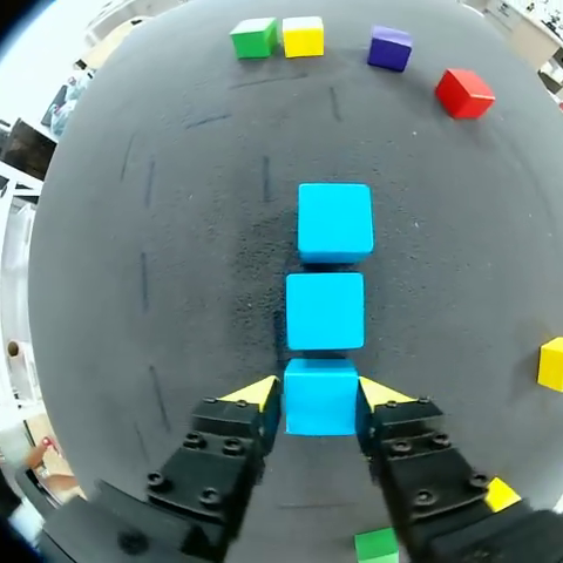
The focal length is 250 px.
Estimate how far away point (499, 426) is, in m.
0.119
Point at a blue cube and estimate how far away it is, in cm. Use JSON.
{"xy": [334, 211], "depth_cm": 9.7}
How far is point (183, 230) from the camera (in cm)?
12.7
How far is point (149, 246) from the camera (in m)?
0.127
